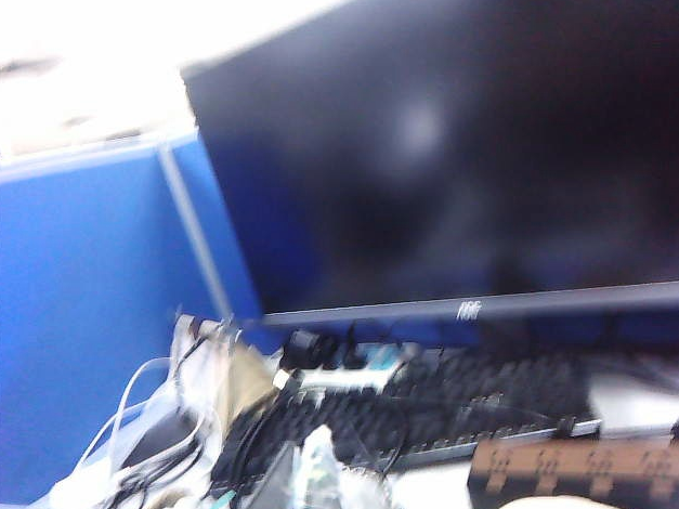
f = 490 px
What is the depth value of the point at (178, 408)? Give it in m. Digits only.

0.721

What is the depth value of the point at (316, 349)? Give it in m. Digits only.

0.755

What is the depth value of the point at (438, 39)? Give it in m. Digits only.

0.455

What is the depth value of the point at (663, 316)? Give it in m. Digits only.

0.581

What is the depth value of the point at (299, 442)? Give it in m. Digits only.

0.575

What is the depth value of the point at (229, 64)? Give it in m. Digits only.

0.576

